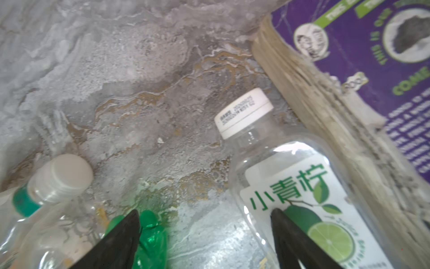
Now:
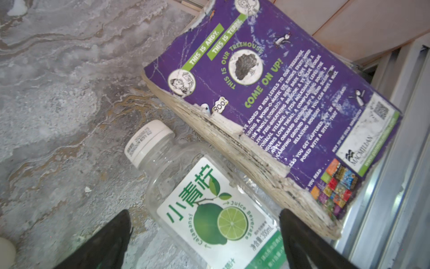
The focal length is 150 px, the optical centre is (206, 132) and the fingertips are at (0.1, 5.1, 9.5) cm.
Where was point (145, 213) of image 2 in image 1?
[211, 182]
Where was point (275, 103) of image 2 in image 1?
out of view
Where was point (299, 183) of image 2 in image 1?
out of view
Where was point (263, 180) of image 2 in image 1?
[386, 195]
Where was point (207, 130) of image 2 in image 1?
[326, 111]
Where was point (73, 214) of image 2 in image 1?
[143, 160]
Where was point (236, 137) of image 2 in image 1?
[372, 130]
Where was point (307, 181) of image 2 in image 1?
out of view
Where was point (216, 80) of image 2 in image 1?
[359, 48]
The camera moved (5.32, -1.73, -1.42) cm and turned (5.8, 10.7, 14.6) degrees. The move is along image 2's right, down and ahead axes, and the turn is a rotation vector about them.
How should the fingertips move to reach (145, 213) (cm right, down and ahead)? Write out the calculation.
Same point in image 1: (211, 182)
Lens distortion: small
Without the rotation = (211, 182) rotated by (-5.8, -10.7, -14.6) degrees = (198, 200)
Parallax in x = 198 − 145 = 53 px
Pixels from centre = 198 − 206 = -8 px
Depth = (focal length × move right − pixels from centre × move ahead) / parallax = (150 × 5.32 − (-8) × (-1.42)) / 53 = (798 − 11.36) / 53 = 786.64 / 53 = 14.8 cm
Right of the camera ≈ -6.0 cm
Down from the camera ≈ 7.4 cm
Offset = (right, down, depth) − fingertips = (-6.0, 7.4, 14.8) − (0.1, 5.1, 9.5) = (-6.1, 2.3, 5.3) cm
Between the fingers? no
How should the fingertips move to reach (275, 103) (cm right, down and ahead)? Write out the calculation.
Same point in image 1: out of view, so can't triangulate
Estimated depth ≈ 12.8 cm
Right of the camera = (x − centre x) × depth / focal length = (275 − 206) × 12.8 / 150 = 5.9 cm
Down from the camera = (y − centre y) × depth / focal length = (103 − 132) × 12.8 / 150 = -2.5 cm
Offset = (right, down, depth) − fingertips = (5.9, -2.5, 12.8) − (0.1, 5.1, 9.5) = (5.8, -7.6, 3.3) cm
Between the fingers? no
